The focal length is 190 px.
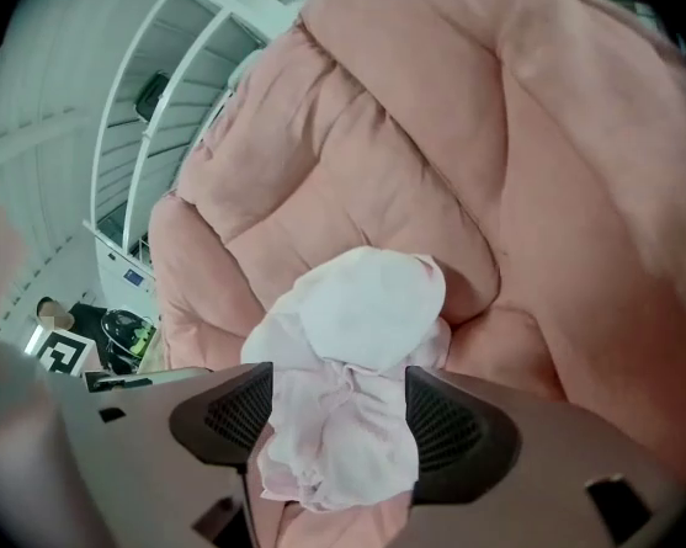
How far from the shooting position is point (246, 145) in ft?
0.695

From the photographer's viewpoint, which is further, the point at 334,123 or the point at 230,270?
the point at 230,270

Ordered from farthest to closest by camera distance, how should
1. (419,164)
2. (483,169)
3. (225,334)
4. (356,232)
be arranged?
(225,334) → (356,232) → (419,164) → (483,169)

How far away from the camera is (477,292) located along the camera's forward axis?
187mm

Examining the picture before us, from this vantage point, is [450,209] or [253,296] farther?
[253,296]

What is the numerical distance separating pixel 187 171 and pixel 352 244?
33.7 centimetres

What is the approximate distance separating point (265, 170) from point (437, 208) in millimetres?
226

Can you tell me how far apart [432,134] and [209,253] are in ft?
1.225

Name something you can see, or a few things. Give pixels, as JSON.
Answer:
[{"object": "cloth", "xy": [372, 302]}]

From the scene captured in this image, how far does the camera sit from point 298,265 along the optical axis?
0.271 metres

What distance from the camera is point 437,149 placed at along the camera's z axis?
14.4cm

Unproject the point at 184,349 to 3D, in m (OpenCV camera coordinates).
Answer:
(-0.266, 0.125, 0.240)

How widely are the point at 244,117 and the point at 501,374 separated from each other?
0.459 metres

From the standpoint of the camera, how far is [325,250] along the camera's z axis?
25.0 cm

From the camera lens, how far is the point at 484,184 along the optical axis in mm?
142

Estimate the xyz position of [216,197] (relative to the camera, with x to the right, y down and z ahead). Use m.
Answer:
(-0.209, -0.128, 0.260)

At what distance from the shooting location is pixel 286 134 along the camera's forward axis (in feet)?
0.658

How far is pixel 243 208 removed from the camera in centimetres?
26.7
